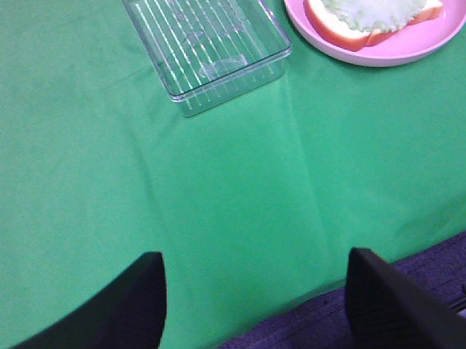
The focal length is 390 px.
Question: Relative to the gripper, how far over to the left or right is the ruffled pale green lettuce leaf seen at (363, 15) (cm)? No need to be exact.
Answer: right: 12

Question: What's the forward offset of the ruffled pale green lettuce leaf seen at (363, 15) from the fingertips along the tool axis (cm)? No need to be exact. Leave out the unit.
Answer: 36

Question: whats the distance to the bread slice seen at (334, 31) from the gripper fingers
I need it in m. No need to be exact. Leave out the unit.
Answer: 0.38

